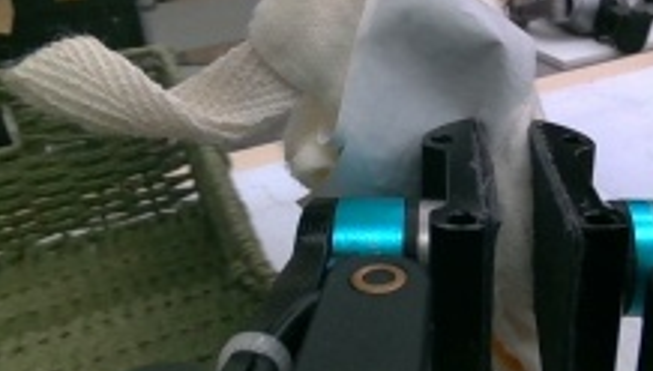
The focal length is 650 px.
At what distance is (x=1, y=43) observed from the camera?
275.6 centimetres

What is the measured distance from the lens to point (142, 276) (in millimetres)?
401

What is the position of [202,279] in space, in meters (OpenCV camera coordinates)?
(-0.069, 0.053, 0.391)

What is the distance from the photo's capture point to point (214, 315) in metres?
0.364

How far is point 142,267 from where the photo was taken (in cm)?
40.9

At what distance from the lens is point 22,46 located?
2.827m

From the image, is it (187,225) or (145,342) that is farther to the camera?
(187,225)

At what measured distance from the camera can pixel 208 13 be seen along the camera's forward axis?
1.977m

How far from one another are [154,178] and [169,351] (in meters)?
0.135

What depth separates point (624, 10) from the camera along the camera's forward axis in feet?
8.012

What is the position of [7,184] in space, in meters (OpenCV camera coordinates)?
(-0.186, -0.002, 0.419)

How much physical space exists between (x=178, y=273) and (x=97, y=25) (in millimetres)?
2625

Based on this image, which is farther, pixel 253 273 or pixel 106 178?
pixel 106 178

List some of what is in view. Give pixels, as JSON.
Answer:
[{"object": "towel", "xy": [402, 70]}]

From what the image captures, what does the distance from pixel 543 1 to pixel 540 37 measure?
6.19 inches

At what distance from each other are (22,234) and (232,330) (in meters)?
0.163

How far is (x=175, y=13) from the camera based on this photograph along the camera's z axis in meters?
1.936

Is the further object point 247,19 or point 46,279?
point 247,19
